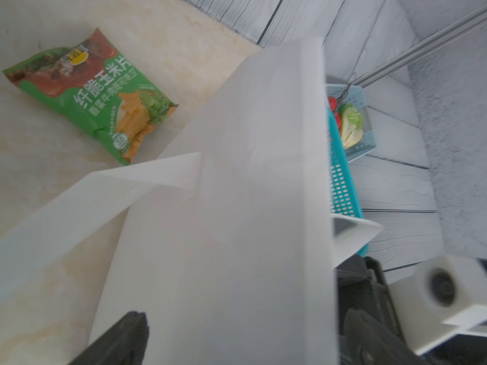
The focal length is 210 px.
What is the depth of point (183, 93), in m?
0.385
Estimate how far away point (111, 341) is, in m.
0.072
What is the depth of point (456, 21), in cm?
56.2
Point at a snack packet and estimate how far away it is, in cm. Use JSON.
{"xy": [83, 80], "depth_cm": 25.6}
